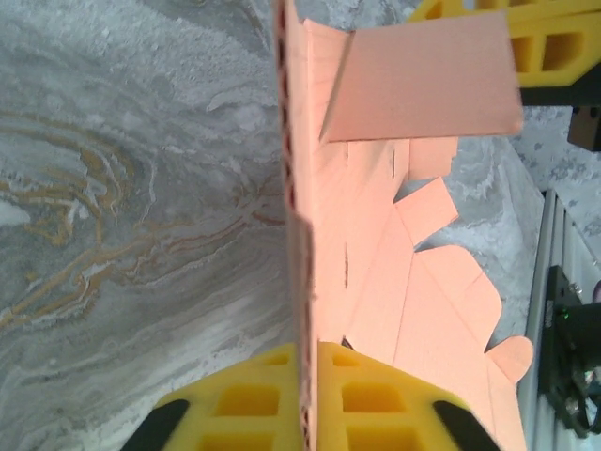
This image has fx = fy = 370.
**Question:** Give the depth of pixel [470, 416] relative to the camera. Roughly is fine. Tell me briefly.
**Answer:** About 58 mm from the camera.

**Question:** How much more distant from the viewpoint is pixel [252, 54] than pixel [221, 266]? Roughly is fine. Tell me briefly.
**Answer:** Around 67 mm, I think.

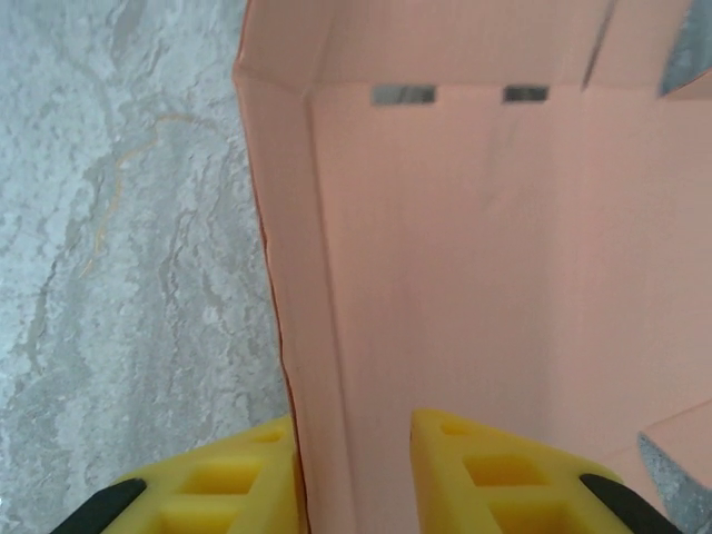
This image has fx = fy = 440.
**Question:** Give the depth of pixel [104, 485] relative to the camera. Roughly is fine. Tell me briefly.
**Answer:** About 122 mm from the camera.

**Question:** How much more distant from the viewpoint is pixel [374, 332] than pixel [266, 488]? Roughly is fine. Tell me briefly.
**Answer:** Around 88 mm, I think.

